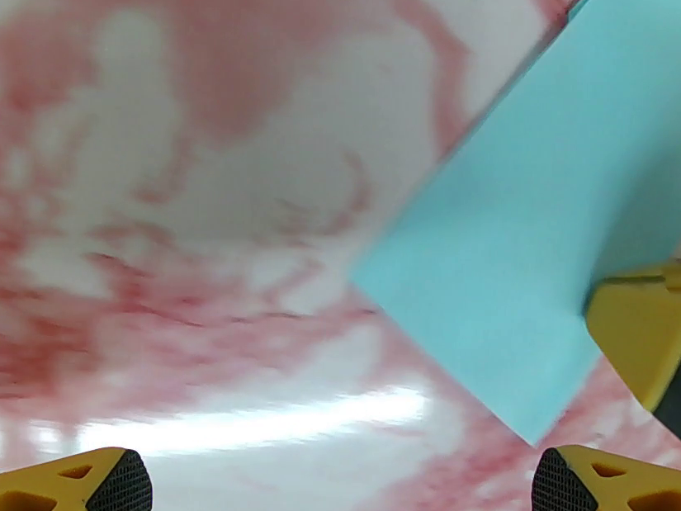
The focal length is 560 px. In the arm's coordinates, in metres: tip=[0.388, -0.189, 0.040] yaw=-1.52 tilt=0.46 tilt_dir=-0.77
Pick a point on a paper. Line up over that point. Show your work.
Paper: at (584, 177)
Spot straight below the gripper: (252, 377)
Error right in the image: about 0.098 m
Error up in the image: about 0.045 m
Image right, in the arm's axes = (cos(yaw), sin(yaw)) = (cos(-1.52), sin(-1.52)) = (0.051, -0.999)
Image up, in the arm's axes = (-sin(yaw), cos(yaw)) = (0.999, 0.051)
Move = error right * image right + error up * image up = 0.098 * (0.051, -0.999) + 0.045 * (0.999, 0.051) = (0.050, -0.096) m
New position = tip + move = (0.388, -0.189) + (0.050, -0.096) = (0.438, -0.285) m
Distance to move = sqrt(0.050^2 + (-0.096)^2) = 0.108 m
Lined up already (within 0.02 m)? 0.108 >= 0.02, so no
